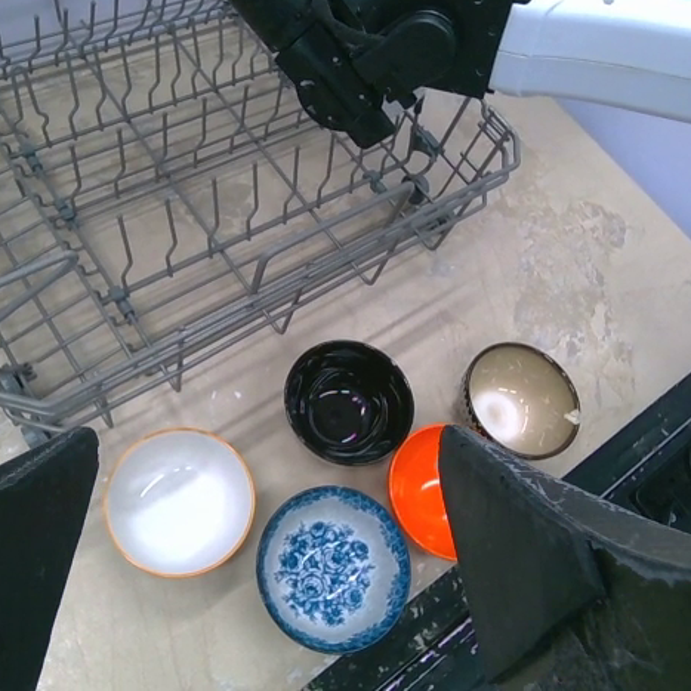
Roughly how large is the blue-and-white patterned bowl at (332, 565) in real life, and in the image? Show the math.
True size ≈ 11.8 cm
Opposite edges: (296, 496), (370, 644)
Apparent size = √((370 - 296)² + (644 - 496)²) = 165 px
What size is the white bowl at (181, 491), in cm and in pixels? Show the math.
True size ≈ 11.3 cm
Opposite edges: (105, 503), (253, 503)
Apparent size = 253 - 105 = 148 px
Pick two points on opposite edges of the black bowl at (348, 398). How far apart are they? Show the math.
True size ≈ 11.1 cm
Opposite edges: (284, 402), (412, 402)
Apparent size = 412 - 284 = 128 px
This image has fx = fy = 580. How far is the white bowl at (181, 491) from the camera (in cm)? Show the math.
Depth = focal length · true size / apparent size = 580 · 11.3 / 148 = 44.3 cm
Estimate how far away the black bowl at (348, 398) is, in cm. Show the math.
Depth = focal length · true size / apparent size = 580 · 11.1 / 128 = 50.3 cm
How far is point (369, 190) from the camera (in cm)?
67.0
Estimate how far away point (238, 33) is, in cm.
73.7
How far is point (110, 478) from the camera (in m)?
0.435
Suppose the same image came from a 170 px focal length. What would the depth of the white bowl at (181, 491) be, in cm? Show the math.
Depth = focal length · true size / apparent size = 170 · 11.3 / 148 = 13.0 cm
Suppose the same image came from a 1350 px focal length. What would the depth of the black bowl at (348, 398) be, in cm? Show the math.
Depth = focal length · true size / apparent size = 1350 · 11.1 / 128 = 117.1 cm
